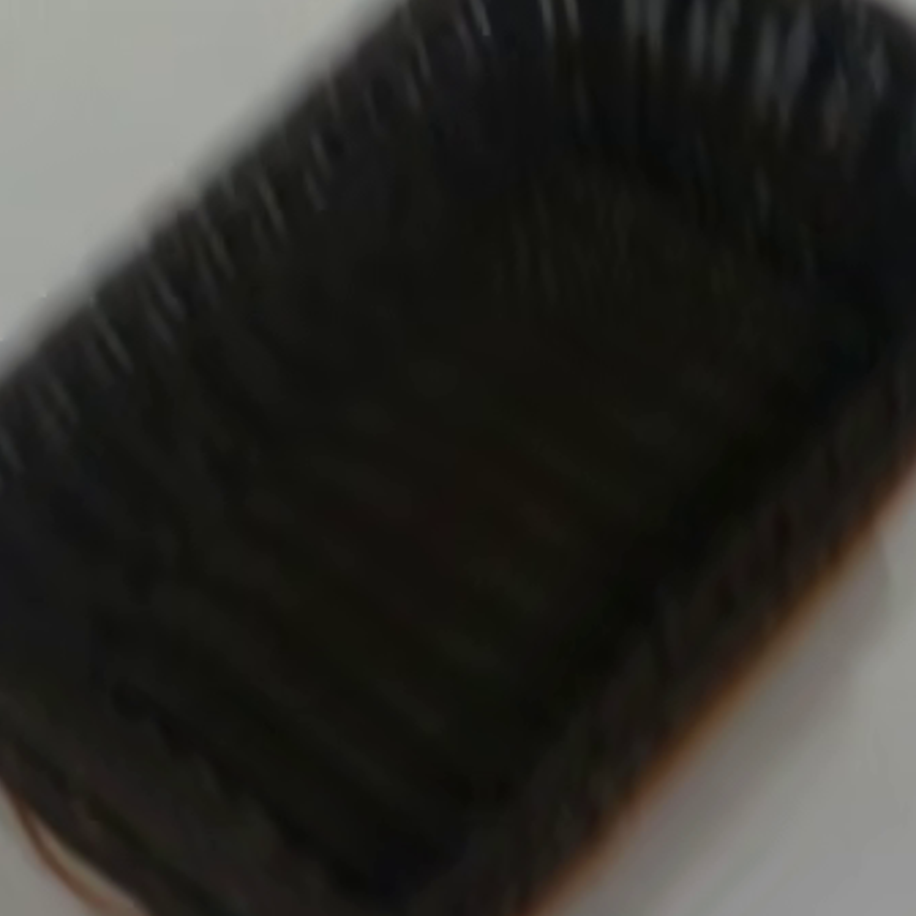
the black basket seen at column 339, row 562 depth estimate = 19.9 in.
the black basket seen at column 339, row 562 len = 11.9 in.
